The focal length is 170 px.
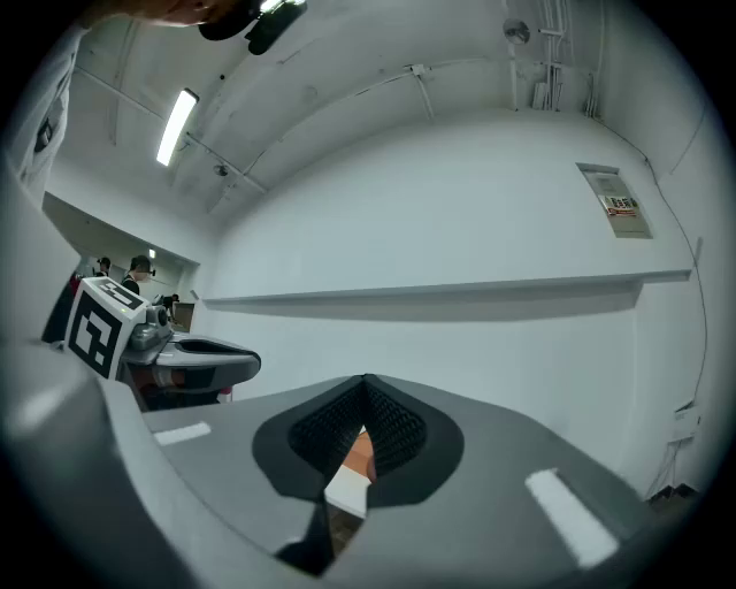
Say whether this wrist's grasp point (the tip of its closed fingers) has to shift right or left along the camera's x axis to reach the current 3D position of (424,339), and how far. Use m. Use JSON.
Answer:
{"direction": "right", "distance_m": 0.310}

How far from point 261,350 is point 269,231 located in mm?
1226

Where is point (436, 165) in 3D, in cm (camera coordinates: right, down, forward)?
(44.2, -81.3, 92.7)

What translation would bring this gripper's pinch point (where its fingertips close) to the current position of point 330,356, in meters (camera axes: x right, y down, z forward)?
(-0.240, 0.378, 1.000)

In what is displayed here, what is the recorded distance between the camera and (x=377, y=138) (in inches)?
51.34

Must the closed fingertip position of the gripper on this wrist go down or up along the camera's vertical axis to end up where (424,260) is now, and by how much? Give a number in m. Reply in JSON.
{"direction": "up", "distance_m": 0.203}

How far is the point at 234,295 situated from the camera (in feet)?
5.644

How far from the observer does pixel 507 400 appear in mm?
597

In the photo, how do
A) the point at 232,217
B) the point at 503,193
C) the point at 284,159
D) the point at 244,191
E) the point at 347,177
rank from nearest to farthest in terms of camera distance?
the point at 503,193
the point at 347,177
the point at 284,159
the point at 244,191
the point at 232,217

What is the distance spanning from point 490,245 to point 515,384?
65.9cm

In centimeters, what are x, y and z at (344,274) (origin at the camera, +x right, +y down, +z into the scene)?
(-13.7, -10.2, 101.2)

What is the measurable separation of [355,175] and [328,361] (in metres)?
1.436

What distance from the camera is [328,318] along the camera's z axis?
119.9cm

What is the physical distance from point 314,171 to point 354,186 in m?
0.803

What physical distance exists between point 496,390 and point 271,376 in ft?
5.304

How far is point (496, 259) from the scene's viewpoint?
652 millimetres

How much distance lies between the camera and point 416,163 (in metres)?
1.001

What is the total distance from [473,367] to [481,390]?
0.393 ft

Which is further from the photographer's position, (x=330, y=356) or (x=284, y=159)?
(x=284, y=159)

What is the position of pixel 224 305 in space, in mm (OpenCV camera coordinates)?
(-2118, 205, 2148)

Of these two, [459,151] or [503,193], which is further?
[459,151]

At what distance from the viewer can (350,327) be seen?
1097 millimetres

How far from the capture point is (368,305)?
1.082 meters

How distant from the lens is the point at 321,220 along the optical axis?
1277 mm

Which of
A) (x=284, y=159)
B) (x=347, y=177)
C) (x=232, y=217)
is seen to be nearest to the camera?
(x=347, y=177)

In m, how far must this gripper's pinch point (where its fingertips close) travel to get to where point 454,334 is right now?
0.850

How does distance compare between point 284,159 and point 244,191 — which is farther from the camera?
point 244,191
